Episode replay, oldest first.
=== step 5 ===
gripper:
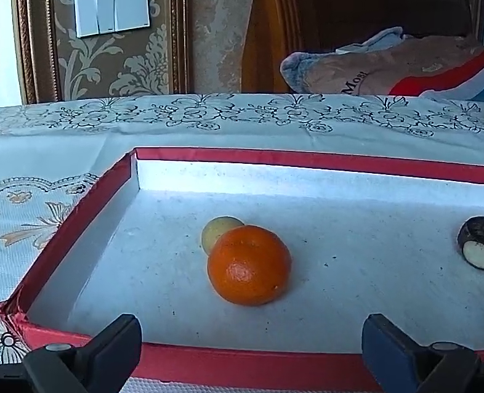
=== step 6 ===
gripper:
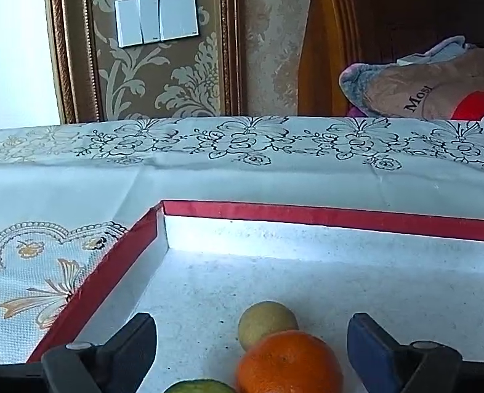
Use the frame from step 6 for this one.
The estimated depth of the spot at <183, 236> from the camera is 287 mm.
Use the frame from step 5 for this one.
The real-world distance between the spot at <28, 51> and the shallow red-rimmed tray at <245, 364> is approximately 787 mm.
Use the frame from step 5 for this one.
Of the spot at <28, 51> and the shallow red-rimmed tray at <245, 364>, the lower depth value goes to the shallow red-rimmed tray at <245, 364>.
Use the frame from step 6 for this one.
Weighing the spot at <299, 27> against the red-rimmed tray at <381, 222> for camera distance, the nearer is the red-rimmed tray at <381, 222>.
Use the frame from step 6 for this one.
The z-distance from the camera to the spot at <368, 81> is 1028 mm.
